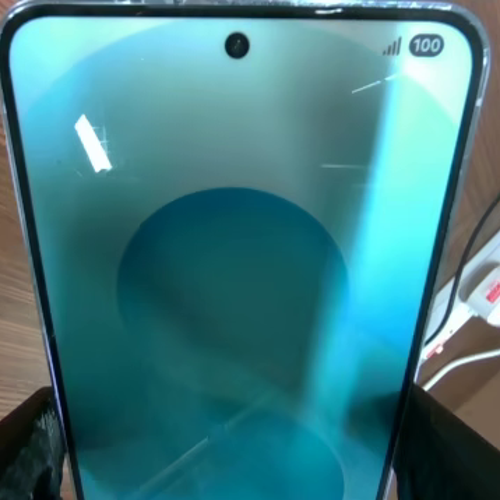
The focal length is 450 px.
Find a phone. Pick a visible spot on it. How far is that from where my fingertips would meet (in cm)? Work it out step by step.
Where the fingertips would meet: pixel (225, 412), depth ≈ 9.5 cm
Phone: pixel (239, 134), depth ≈ 6.8 cm
Forward = object depth - fingertip depth = 6.8 - 9.5 = -2.7 cm
Right of the fingertips ≈ 0.2 cm
Down from the fingertips ≈ -5.1 cm
Distance = sqrt(forward^2 + right^2 + down^2) = sqrt((-2.7)^2 + 0.2^2 + (-5.1)^2) = 5.8 cm
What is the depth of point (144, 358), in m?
0.084
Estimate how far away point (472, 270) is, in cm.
42.2
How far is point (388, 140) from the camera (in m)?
0.067
